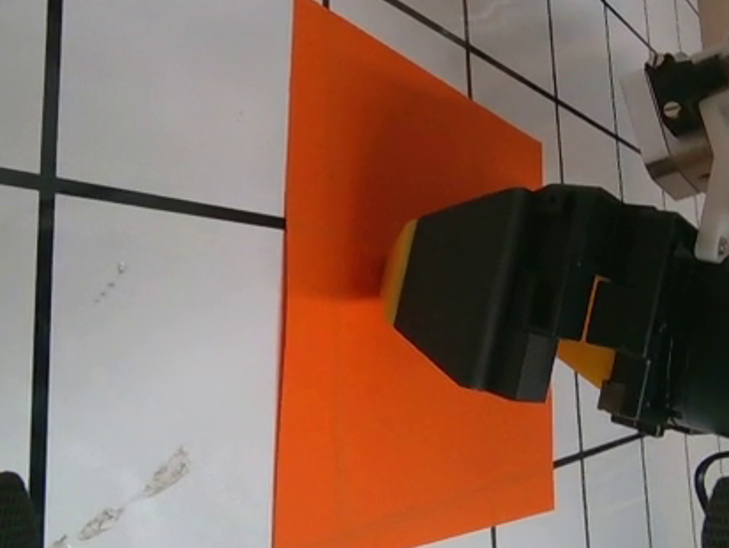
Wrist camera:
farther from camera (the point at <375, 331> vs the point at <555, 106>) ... the point at <555, 106>
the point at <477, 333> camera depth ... 20.2 cm
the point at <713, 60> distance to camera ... 22.9 cm
